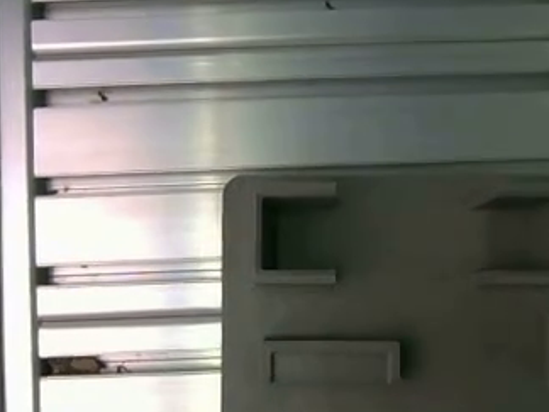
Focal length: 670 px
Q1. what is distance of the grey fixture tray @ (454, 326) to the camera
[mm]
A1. Looks like 284 mm.

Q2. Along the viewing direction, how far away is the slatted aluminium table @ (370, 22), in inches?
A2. I'd say 12 in.

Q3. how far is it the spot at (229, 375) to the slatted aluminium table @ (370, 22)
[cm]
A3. The distance is about 17 cm.

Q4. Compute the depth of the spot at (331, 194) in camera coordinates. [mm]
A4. That's 254 mm.

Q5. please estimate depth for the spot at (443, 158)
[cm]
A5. 30 cm.

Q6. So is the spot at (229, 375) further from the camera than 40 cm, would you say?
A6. no

